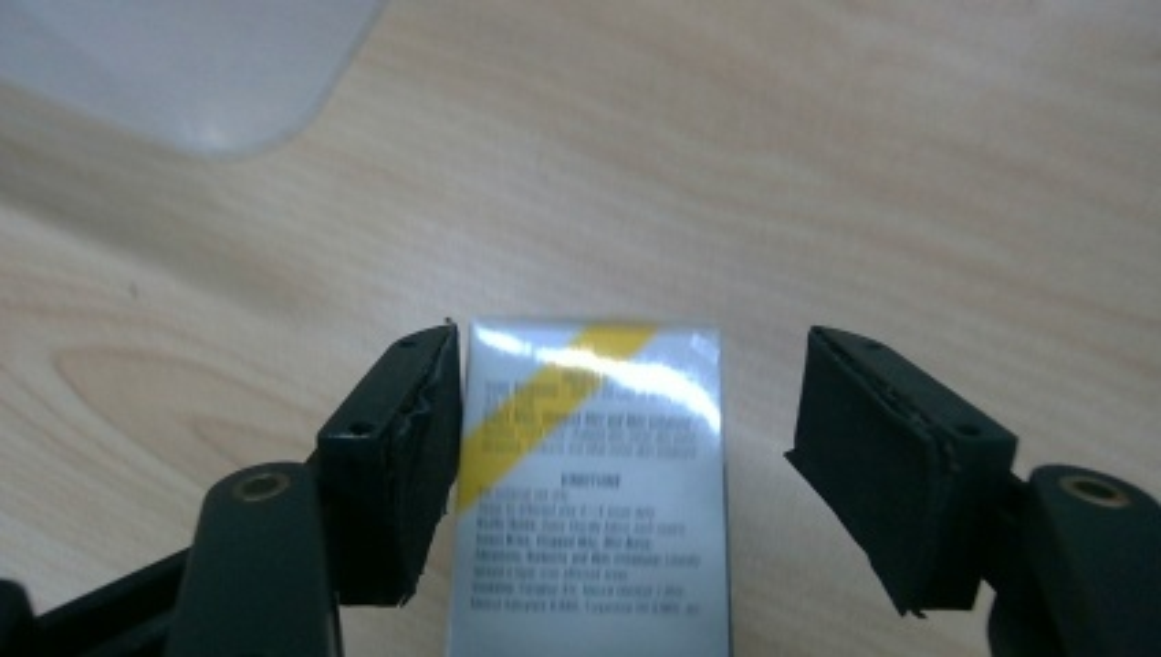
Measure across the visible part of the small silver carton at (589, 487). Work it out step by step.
Actual size: about 4.3 cm
Edges: (458, 487), (724, 487)
Apparent size = 724 - 458 = 266 px
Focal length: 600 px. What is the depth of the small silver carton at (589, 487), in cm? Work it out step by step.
Depth = focal length * actual size / apparent size = 600 * 4.3 / 266 = 9.7 cm
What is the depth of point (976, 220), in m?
0.170
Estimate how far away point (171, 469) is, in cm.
14.0
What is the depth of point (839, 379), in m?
0.087
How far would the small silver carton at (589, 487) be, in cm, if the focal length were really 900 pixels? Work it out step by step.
Depth = focal length * actual size / apparent size = 900 * 4.3 / 266 = 14.5 cm
